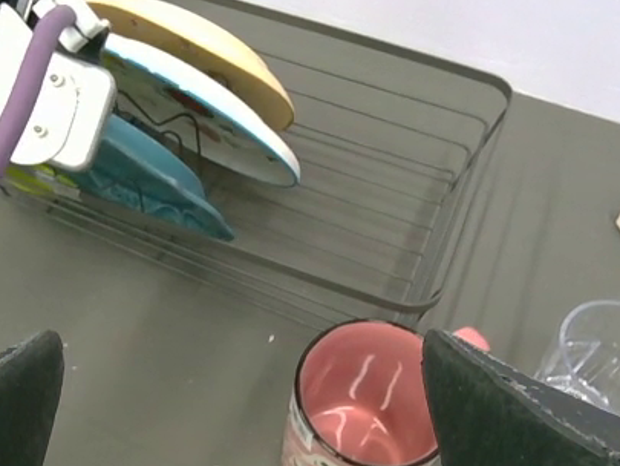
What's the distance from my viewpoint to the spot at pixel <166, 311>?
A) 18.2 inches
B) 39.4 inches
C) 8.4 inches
A) 18.2 inches
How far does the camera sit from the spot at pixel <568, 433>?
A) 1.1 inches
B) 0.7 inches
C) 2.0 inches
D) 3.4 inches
D) 3.4 inches
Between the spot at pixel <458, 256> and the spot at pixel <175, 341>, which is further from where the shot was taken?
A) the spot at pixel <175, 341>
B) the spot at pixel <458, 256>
B) the spot at pixel <458, 256>
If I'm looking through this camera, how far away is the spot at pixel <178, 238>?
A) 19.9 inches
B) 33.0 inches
A) 19.9 inches
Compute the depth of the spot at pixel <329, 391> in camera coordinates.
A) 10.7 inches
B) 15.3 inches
B) 15.3 inches
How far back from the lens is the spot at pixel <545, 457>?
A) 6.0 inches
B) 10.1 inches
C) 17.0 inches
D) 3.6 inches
D) 3.6 inches
